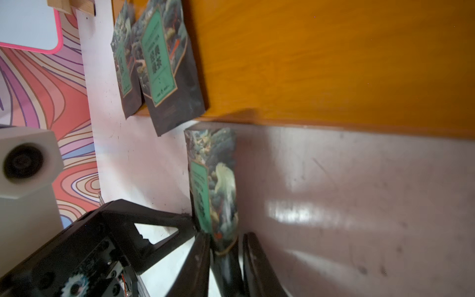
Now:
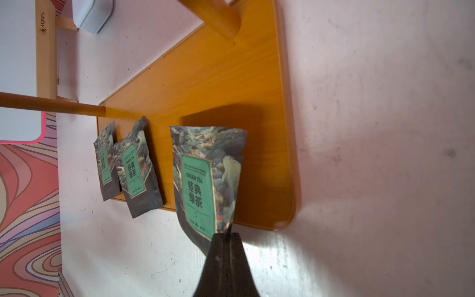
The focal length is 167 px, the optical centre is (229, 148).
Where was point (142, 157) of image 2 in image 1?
[172, 29]
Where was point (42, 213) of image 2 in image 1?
[79, 140]
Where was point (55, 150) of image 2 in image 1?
[83, 77]
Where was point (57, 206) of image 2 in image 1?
[91, 136]
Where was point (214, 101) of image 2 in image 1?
out of view
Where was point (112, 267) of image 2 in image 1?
[139, 196]
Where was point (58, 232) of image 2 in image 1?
[94, 160]
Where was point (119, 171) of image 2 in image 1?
[139, 66]
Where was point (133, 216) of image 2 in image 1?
[159, 133]
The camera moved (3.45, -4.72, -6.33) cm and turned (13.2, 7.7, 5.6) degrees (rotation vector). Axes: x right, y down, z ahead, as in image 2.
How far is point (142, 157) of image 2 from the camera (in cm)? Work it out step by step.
Match in image 1: (172, 29)
Lens distortion: small, but non-square pixels can throw off triangulation
Depth: about 16.9 cm
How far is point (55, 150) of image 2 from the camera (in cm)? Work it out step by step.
Match in image 1: (83, 77)
Lens distortion: small, but non-square pixels can throw off triangulation
Depth: about 54.0 cm
